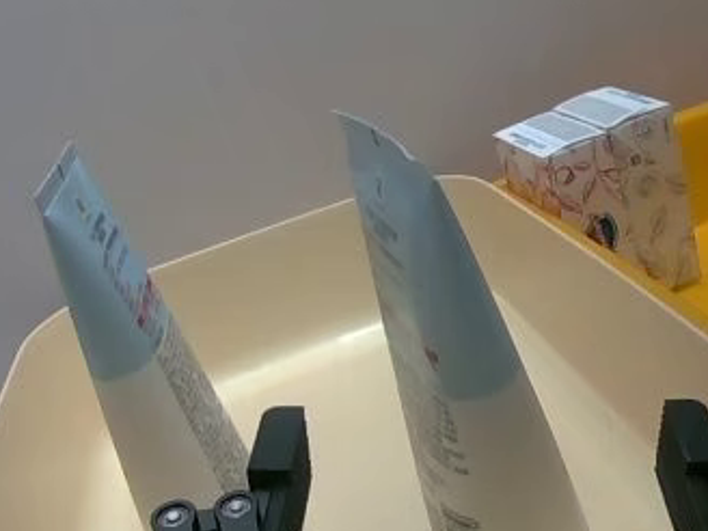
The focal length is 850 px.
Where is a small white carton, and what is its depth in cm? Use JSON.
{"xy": [637, 121], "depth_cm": 40.4}
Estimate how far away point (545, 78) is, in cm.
49.5
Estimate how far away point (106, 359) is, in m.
0.270
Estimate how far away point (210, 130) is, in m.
0.450
